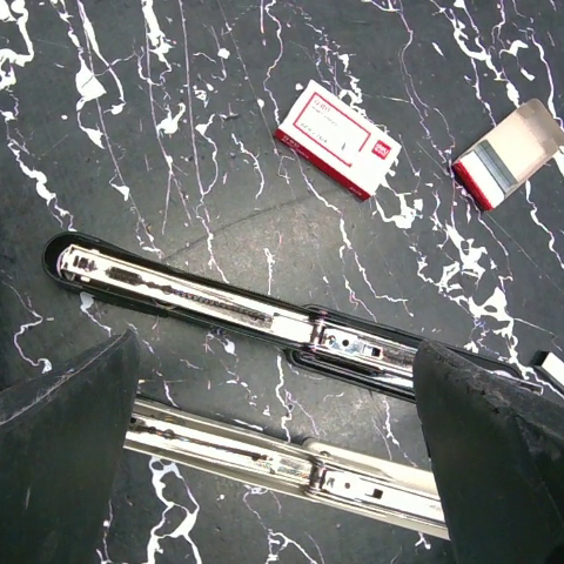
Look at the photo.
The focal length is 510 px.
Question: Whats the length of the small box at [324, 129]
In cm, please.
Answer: 7cm

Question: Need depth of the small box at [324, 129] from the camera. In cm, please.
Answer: 30cm

